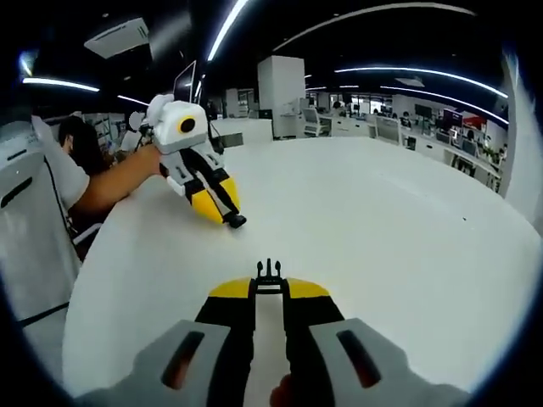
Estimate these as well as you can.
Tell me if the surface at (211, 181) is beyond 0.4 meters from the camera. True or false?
False.
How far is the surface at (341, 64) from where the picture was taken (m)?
3.88
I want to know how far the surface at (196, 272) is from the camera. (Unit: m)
0.16
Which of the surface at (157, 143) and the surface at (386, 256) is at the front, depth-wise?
surface at (386, 256)
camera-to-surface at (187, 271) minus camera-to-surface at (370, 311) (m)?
0.05
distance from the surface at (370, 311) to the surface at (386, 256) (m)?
0.07
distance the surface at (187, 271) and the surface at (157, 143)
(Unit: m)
0.19
